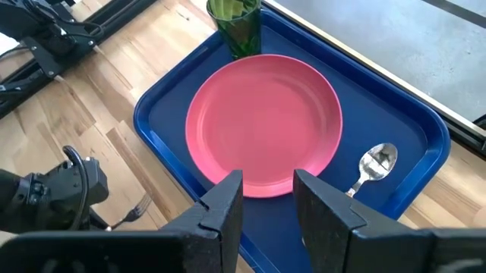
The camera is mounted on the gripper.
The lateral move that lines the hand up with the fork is 19.5 centimetres left.
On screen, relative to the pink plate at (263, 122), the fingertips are lower.
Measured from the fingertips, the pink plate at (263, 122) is 32.0 centimetres away.
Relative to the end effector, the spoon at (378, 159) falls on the right.
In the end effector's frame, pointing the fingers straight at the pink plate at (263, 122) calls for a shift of 1.6 centimetres right and 7.1 centimetres down.
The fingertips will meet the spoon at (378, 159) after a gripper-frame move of 18.4 centimetres right, 10.5 centimetres down and 23.5 centimetres forward.
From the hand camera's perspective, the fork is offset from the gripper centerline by 20.6 centimetres down.
